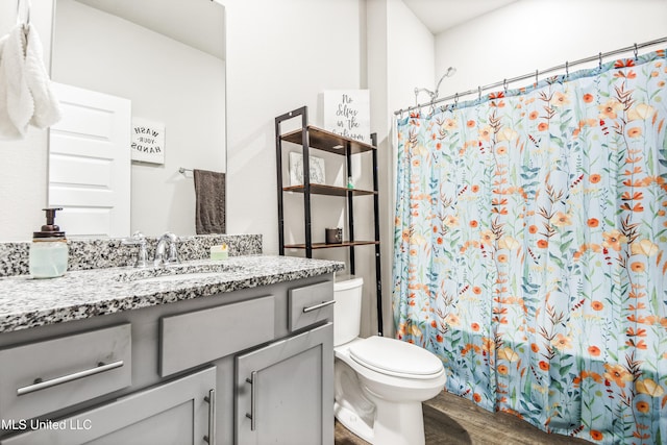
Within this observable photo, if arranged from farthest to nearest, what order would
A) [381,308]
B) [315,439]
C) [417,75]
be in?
[417,75]
[381,308]
[315,439]

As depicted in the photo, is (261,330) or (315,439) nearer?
(261,330)

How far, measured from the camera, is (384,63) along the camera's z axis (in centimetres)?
218

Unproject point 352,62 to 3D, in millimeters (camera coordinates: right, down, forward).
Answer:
(139, -1157, 2215)

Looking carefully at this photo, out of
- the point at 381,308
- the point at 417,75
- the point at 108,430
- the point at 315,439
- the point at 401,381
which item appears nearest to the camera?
the point at 108,430

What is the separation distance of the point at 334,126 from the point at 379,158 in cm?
47

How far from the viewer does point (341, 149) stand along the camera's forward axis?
200 cm

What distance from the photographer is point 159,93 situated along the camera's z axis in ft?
4.22

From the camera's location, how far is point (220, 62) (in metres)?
1.45

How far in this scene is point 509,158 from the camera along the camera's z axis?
5.64ft

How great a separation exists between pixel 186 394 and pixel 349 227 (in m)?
1.54

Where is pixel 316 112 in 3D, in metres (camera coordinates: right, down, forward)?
(-0.11, -0.70, 1.95)

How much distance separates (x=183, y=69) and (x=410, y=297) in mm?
1786

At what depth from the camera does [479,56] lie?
2.58 metres

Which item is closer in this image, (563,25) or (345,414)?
(345,414)

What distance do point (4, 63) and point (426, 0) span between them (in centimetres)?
257

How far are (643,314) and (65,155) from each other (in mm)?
2407

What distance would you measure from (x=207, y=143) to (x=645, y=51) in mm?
2679

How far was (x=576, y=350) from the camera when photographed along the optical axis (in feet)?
4.97

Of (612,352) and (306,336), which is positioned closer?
(306,336)

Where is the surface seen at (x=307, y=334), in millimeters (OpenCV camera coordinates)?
(-87, 381, 1051)

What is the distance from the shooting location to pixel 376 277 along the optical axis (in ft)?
6.75

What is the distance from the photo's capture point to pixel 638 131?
1.39 meters
